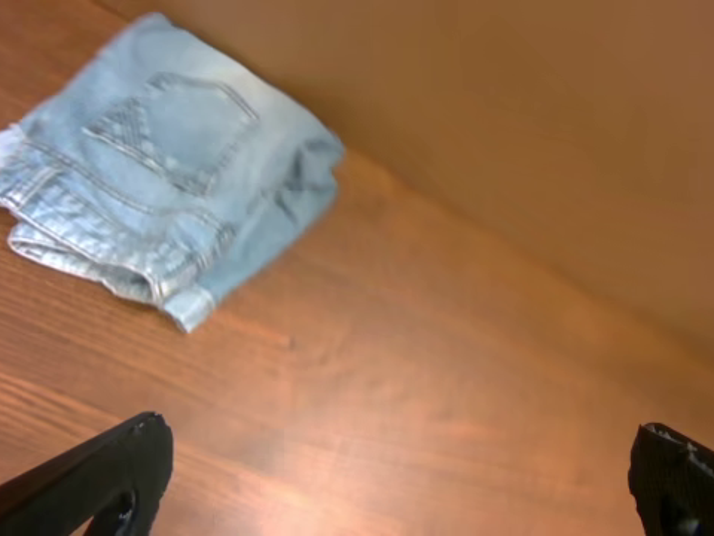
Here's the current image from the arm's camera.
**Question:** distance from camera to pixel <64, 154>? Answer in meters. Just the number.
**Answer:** 0.434

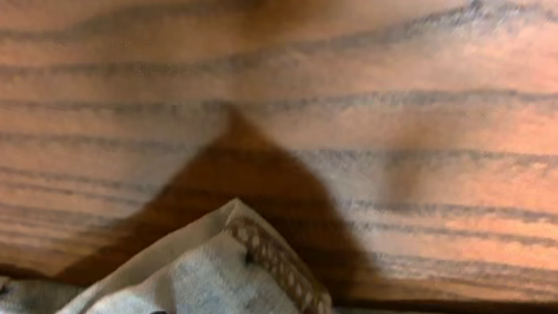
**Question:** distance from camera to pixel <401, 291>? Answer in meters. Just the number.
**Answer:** 0.121

